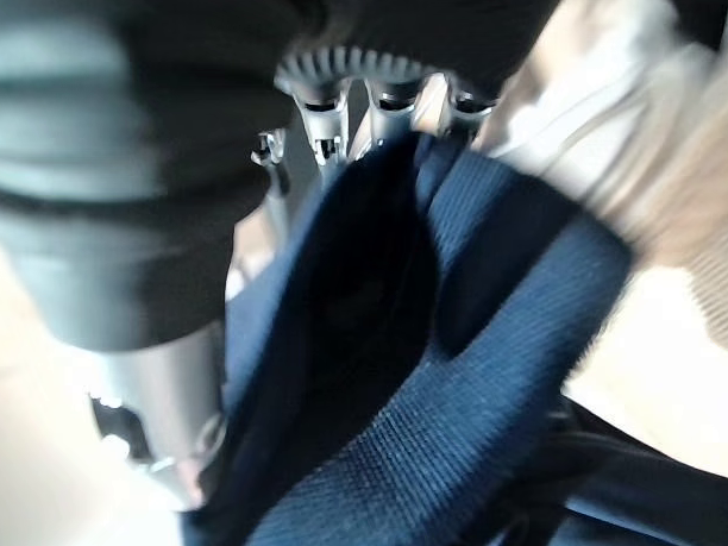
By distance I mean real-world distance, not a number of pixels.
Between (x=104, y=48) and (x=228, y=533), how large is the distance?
92 mm

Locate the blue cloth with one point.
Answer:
(455, 401)

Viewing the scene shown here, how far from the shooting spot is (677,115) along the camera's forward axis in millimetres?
269

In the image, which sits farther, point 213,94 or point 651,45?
point 651,45

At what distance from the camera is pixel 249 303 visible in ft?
0.339

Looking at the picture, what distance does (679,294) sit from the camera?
0.319 metres

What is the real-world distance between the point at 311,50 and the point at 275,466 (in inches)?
3.45

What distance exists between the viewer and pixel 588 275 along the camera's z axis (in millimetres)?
83

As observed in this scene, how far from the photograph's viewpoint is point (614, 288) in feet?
0.269

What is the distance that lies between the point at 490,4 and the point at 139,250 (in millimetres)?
74

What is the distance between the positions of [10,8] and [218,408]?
0.068 m

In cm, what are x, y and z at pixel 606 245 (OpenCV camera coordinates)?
(5.3, -0.6, 8.6)

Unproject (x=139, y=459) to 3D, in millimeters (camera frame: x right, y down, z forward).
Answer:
(-43, 36, 68)

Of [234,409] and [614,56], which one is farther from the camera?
[614,56]

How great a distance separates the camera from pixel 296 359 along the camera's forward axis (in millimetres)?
100

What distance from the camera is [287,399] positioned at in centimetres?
9.5

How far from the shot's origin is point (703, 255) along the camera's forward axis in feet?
0.979

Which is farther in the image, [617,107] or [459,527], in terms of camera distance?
[617,107]
